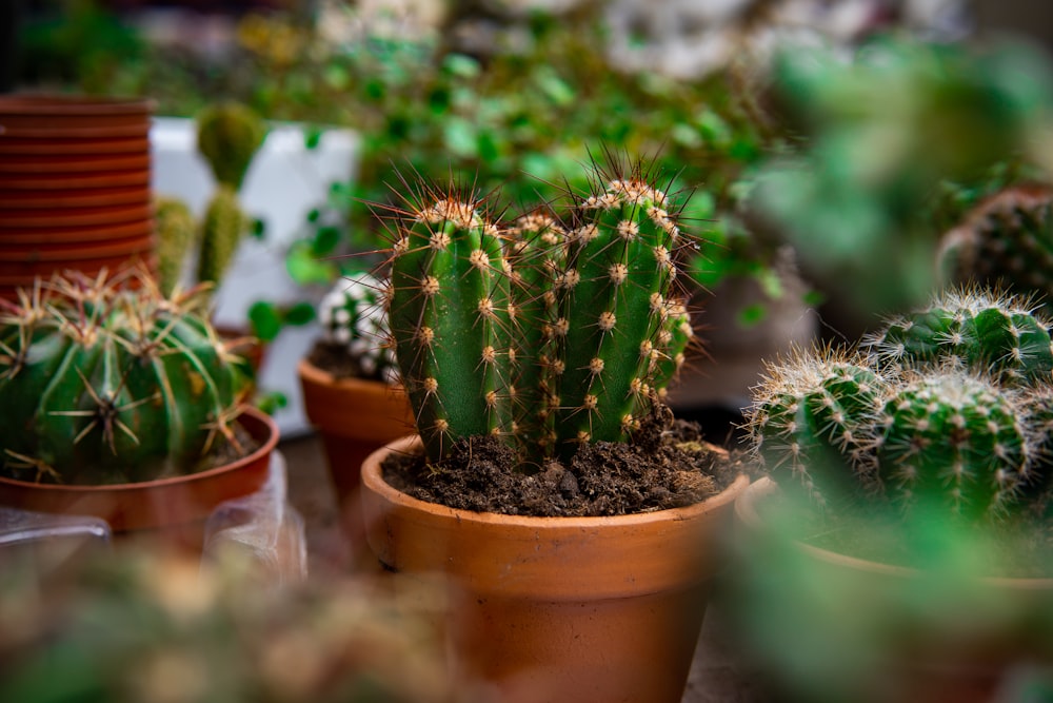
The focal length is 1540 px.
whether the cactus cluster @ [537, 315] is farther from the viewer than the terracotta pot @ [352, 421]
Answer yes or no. No.
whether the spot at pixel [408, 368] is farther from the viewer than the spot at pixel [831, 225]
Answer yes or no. Yes.
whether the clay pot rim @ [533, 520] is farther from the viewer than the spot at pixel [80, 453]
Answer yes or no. No.
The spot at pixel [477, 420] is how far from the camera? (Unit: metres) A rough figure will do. 0.40 meters.
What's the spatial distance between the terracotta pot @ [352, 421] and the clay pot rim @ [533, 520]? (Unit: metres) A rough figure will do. 0.17 meters.
